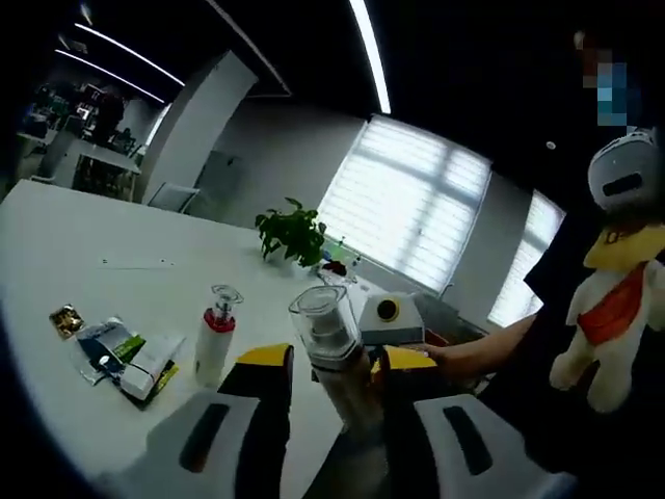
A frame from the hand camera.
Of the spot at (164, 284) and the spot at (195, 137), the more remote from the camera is the spot at (195, 137).
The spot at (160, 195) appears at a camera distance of 0.88 m.
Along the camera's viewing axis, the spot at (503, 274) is 2.05 m out.
